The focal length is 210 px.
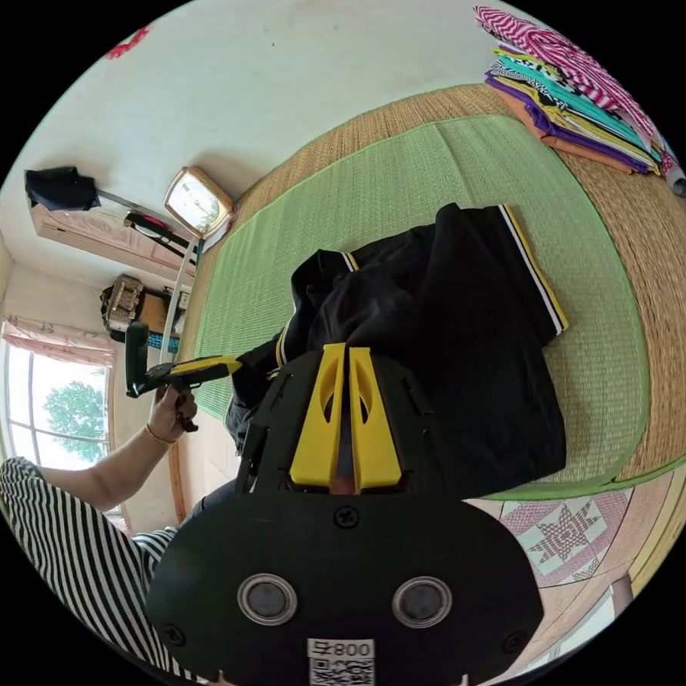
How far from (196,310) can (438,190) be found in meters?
1.40

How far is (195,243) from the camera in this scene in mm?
1347

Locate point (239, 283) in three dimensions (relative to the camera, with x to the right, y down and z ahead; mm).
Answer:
(-453, -262, 854)

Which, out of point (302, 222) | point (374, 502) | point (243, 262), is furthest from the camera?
point (243, 262)

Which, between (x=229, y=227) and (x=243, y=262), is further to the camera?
(x=229, y=227)

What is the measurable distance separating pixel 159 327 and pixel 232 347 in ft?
9.07

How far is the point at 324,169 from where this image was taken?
2.196 feet

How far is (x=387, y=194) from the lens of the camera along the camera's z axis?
1.577 ft

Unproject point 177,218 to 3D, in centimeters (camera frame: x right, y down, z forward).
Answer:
(-121.1, -92.3, 113.3)

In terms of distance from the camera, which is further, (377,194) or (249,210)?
(249,210)

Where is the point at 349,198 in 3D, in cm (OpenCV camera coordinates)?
(1.8, -43.1, 55.9)

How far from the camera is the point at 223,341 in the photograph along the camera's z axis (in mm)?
839

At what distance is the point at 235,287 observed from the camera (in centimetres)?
87.0

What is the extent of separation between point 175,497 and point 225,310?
5.17 meters

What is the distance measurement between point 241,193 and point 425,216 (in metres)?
1.31

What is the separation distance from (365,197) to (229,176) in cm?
107.4

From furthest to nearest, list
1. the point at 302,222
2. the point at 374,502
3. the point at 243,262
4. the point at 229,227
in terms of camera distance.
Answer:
1. the point at 229,227
2. the point at 243,262
3. the point at 302,222
4. the point at 374,502

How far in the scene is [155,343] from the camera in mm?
2613

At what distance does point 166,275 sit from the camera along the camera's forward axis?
2.14 meters

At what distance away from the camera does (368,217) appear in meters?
0.50

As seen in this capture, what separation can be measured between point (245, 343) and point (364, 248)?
52.1cm

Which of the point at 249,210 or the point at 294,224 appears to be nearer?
the point at 294,224

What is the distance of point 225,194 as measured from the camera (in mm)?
1041
